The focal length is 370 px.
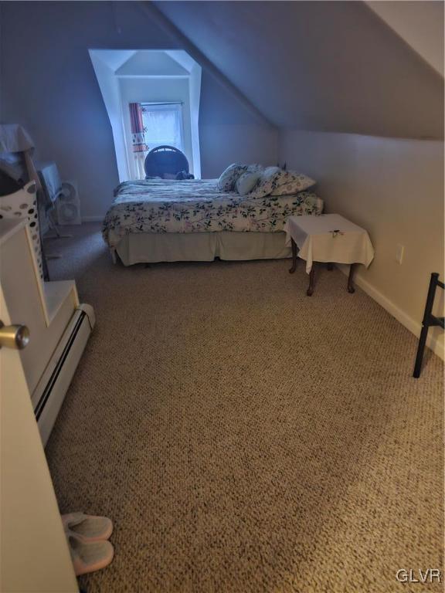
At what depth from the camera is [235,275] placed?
316cm

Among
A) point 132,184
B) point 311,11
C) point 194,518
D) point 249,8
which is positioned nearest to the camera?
point 194,518

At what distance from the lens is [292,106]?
3377 millimetres

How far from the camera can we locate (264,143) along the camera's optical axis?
17.0 ft

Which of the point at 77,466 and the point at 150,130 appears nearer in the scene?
the point at 77,466

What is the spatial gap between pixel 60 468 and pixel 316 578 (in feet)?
3.18

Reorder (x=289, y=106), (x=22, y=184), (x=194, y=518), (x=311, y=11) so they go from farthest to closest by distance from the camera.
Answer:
(x=289, y=106) → (x=22, y=184) → (x=311, y=11) → (x=194, y=518)

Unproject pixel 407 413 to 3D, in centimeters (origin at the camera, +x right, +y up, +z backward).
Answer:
(82, -52, -162)

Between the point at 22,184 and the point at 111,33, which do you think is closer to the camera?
the point at 22,184

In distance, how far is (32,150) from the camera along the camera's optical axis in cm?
391

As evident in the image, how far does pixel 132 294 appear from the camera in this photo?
9.30 ft

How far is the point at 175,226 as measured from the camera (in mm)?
3193

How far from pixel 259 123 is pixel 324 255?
320 centimetres

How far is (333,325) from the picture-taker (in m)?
2.33

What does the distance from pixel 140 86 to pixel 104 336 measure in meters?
4.44

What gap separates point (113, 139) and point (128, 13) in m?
1.57

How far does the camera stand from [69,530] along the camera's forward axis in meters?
1.15

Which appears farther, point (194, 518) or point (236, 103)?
point (236, 103)

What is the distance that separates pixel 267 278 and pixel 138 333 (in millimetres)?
1250

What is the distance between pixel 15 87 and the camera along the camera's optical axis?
4207 mm

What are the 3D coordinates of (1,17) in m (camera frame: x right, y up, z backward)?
(-2.05, 2.60, -3.41)

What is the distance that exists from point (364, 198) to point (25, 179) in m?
3.16

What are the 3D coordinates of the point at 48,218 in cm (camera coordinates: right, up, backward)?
(-207, 92, -435)
